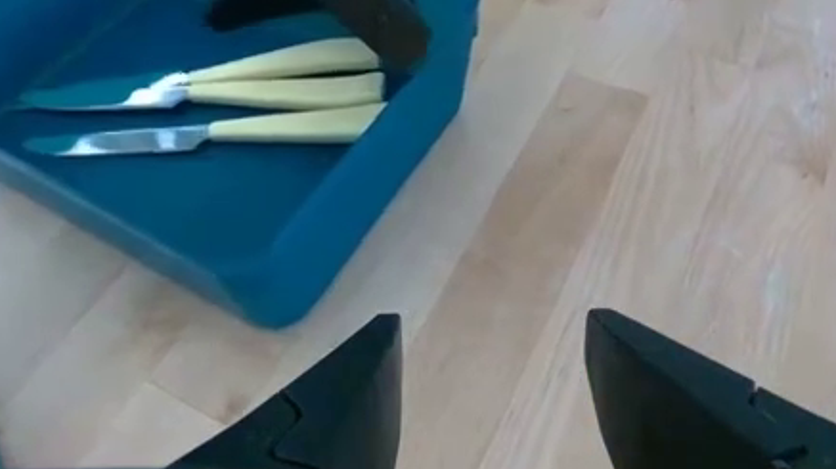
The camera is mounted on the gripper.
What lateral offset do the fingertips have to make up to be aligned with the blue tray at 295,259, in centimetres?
Maybe 6.4 cm to the left.
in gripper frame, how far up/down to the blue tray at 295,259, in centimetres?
Move 4.0 cm down.
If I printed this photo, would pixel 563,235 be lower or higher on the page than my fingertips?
Pixel 563,235 is higher in the photo.
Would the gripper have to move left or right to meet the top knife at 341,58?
Left, as far as I can tell.
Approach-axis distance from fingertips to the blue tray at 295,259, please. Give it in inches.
5.0 in.
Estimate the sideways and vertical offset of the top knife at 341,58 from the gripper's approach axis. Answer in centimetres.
It's 5.9 cm to the left and 2.6 cm up.
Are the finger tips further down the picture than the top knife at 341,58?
Yes.
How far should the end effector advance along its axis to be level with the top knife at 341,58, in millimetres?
The top knife at 341,58: 245 mm.
